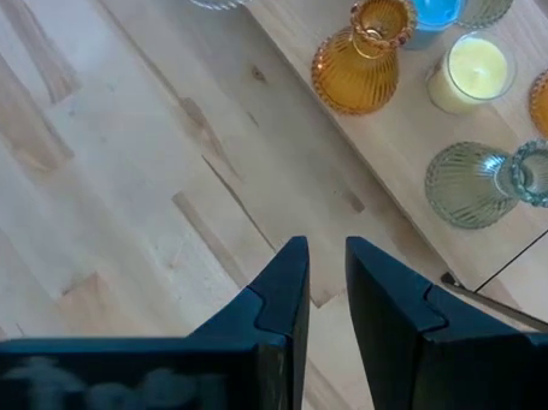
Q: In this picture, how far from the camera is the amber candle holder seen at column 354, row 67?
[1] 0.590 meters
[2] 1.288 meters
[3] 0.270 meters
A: 3
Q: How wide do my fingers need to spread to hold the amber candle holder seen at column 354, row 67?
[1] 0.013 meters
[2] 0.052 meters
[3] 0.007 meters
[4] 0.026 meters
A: 2
